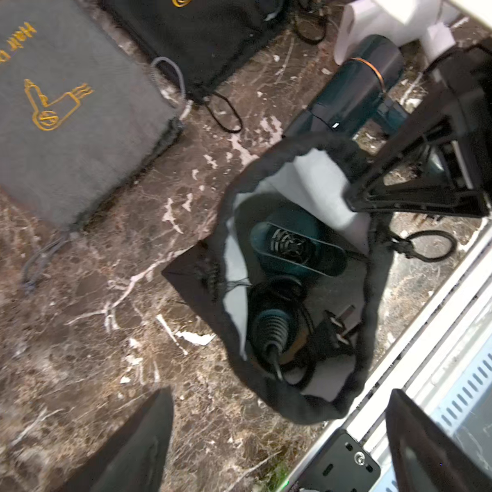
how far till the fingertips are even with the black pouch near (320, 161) 106 mm
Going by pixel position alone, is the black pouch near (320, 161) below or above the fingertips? Above
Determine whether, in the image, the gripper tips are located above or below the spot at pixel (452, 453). Above
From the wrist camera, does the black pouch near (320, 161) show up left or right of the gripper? Right
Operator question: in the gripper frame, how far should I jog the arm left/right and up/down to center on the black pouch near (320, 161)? 26 mm right / 56 mm up
